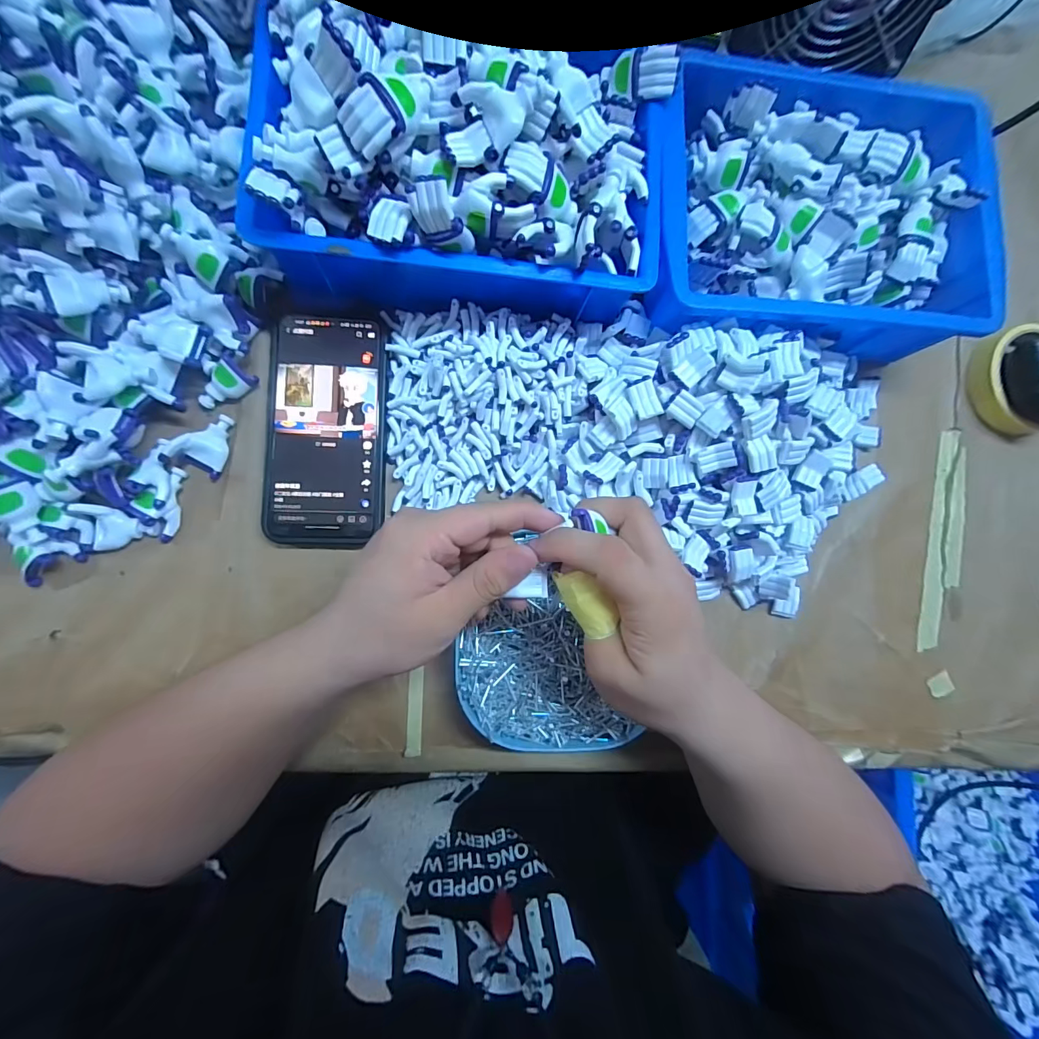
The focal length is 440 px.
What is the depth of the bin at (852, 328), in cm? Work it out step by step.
Edge pixels: (660, 207), (1002, 207)
Actual span across the view ~ 25.2 cm
Span in the image = 1002 - 660 = 342 px
Depth = focal length * actual span / span in the image = 440 * 25.2 / 342 = 32.4 cm
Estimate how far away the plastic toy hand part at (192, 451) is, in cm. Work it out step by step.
Edge pixels: (160, 445), (230, 445)
Actual span across the view ~ 4.8 cm
Span in the image = 230 - 160 = 70 px
Depth = focal length * actual span / span in the image = 440 * 4.8 / 70 = 30.2 cm
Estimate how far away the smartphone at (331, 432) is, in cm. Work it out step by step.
Edge pixels: (332, 317), (320, 548)
Actual span across the view ~ 16.2 cm
Span in the image = sqrt((332 - 320)**2 + (548 - 317)**2) = 231 px
Depth = focal length * actual span / span in the image = 440 * 16.2 / 231 = 30.9 cm
